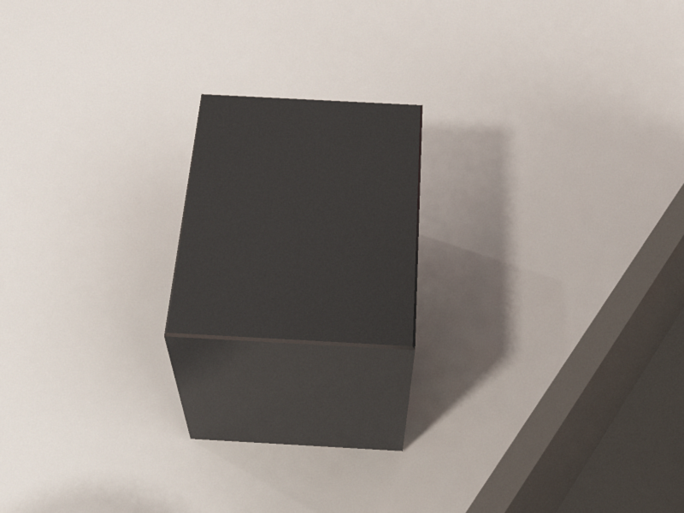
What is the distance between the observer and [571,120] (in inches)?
19.11

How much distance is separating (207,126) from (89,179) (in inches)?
3.92

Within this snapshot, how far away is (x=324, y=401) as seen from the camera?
14.95 inches

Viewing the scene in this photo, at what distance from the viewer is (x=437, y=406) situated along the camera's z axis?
420 mm

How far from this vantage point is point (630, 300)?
0.247 m

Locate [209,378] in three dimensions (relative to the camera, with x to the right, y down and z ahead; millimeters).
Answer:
(-40, 37, 370)

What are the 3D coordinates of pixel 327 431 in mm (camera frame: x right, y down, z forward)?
(-5, 58, 400)

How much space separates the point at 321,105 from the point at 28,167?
14.2 centimetres

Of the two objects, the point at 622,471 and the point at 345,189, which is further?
the point at 622,471

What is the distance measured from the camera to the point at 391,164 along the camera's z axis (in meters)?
0.379

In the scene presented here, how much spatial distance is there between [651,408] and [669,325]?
0.030 m

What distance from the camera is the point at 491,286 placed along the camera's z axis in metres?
0.445

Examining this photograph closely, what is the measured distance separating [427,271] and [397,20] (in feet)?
0.407

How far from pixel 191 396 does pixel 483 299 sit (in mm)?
119

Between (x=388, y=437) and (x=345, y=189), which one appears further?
(x=388, y=437)

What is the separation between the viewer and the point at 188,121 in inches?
19.06

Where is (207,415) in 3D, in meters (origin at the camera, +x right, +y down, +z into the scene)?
(-0.044, 0.052, 0.394)

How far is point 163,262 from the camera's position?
0.450 metres

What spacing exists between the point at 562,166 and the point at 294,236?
0.495 ft

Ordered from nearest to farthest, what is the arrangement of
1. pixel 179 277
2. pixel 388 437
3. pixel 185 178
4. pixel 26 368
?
pixel 179 277 < pixel 388 437 < pixel 26 368 < pixel 185 178

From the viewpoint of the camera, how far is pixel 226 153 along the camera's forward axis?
38.1 cm

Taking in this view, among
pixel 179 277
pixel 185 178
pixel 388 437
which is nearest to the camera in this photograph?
pixel 179 277
